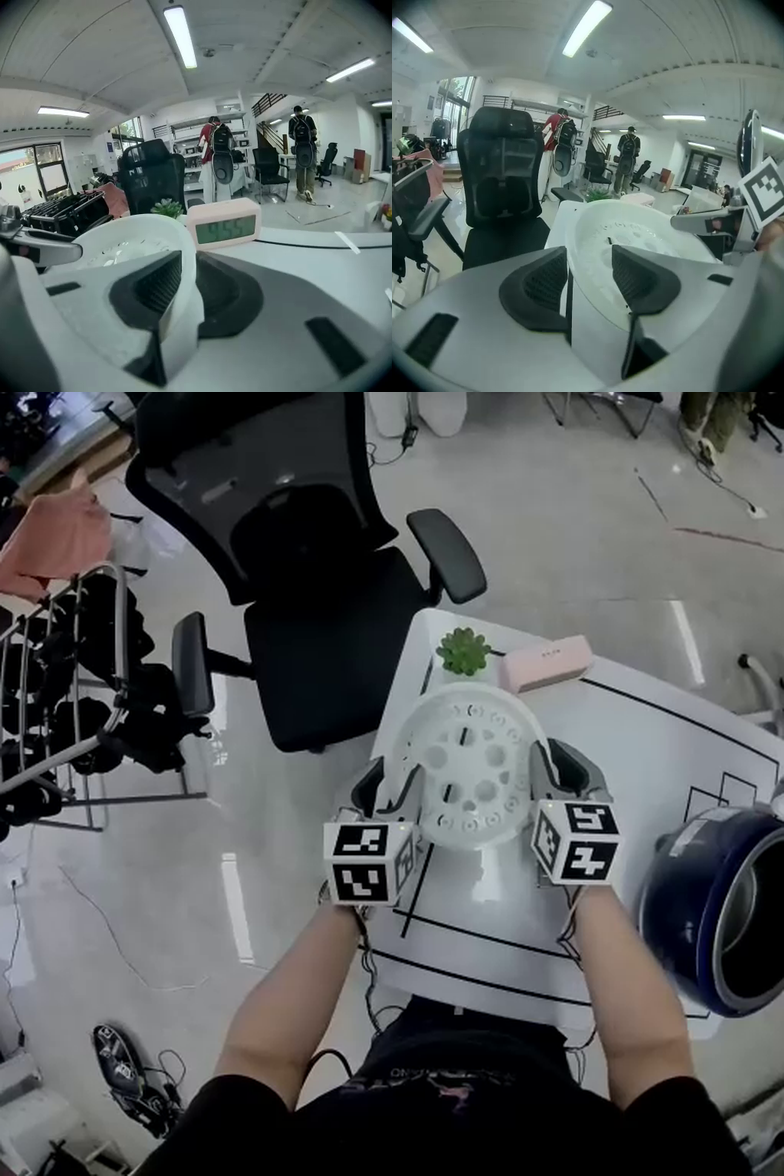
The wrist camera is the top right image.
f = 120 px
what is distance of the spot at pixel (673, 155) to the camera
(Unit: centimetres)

About 409.6 cm

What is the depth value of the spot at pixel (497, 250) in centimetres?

About 44.4 cm

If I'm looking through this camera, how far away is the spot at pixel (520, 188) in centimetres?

About 65.9 cm

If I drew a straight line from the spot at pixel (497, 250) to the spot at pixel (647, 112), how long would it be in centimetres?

About 506.7 cm

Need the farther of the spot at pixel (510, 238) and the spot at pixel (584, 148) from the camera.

The spot at pixel (584, 148)

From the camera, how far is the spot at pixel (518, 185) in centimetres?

About 64.9 cm

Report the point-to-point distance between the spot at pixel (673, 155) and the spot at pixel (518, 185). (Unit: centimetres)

About 558.6 cm

